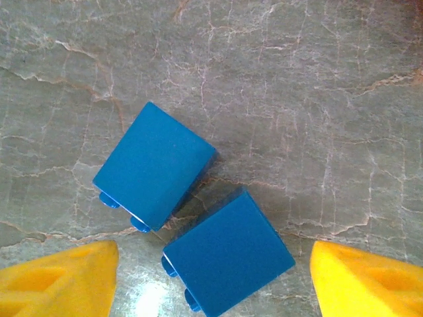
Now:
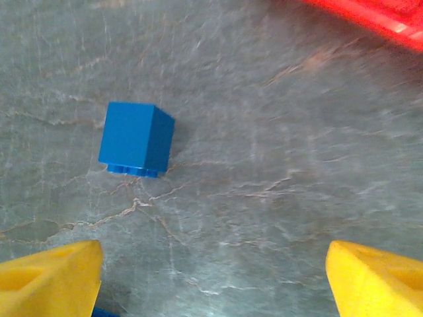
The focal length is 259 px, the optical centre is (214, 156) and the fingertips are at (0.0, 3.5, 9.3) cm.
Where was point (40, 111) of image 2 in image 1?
[2, 54]
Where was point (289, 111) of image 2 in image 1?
[381, 137]
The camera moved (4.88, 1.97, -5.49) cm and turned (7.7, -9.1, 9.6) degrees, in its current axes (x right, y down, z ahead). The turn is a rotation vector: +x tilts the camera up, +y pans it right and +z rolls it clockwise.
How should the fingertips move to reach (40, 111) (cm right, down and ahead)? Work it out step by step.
Match in image 1: (2, 54)
Lens distortion: small
Without the rotation = (2, 54) rotated by (-7.7, 9.1, -9.6) degrees = (59, 129)
Parallax in x = 59 − 40 = 19 px
Pixels from centre = 59 − 214 = -155 px
Depth = (focal length × move right − pixels from centre × move ahead) ÷ parallax = (259 × 4.88 − (-155) × (-5.49)) ÷ 19 = (1263.92 − 850.95) ÷ 19 = 412.97 ÷ 19 = 21.7 cm
Right of the camera ≈ -14.7 cm
Down from the camera ≈ -3.7 cm
Offset = (right, down, depth) − fingertips = (-14.7, -3.7, 21.7) − (0.0, 3.5, 9.3) = (-14.7, -7.2, 12.4) cm
Between the fingers? no
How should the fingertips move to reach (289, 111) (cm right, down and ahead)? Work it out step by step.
Match in image 1: (381, 137)
Lens distortion: small
Without the rotation = (381, 137) rotated by (-7.7, 9.1, -9.6) degrees = (441, 137)
Parallax in x = 441 − 289 = 152 px
Pixels from centre = 441 − 214 = 227 px
Depth = (focal length × move right − pixels from centre × move ahead) ÷ parallax = (259 × 4.88 − 227 × (-5.49)) ÷ 152 = (1263.92 − (-1246.23)) ÷ 152 = 2510.15 ÷ 152 = 16.5 cm
Right of the camera = (x − centre x) × depth ÷ focal length = (289 − 214) × 16.5 ÷ 259 = 4.8 cm
Down from the camera = (y − centre y) × depth ÷ focal length = (111 − 156) × 16.5 ÷ 259 = -2.9 cm
Offset = (right, down, depth) − fingertips = (4.8, -2.9, 16.5) − (0.0, 3.5, 9.3) = (4.8, -6.4, 7.2) cm
Between the fingers? no
